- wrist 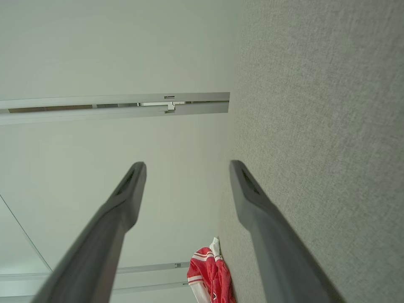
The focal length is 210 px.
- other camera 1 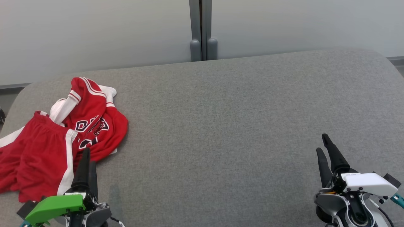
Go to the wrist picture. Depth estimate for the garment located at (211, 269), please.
About 53.4 cm from the camera.
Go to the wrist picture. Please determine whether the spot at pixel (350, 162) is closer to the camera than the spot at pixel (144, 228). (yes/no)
Yes.
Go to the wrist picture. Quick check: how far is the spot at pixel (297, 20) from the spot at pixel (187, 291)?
roughly 136.2 cm
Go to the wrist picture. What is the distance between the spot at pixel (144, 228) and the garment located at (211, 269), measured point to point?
Close to 63.7 cm.
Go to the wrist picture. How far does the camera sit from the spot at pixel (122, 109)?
I'd estimate 71.8 cm.
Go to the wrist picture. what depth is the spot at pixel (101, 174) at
About 84.8 cm from the camera.
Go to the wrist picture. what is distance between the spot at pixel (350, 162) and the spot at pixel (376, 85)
Somewhere around 5.3 cm.
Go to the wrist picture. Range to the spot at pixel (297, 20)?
Roughly 19.4 cm from the viewpoint.
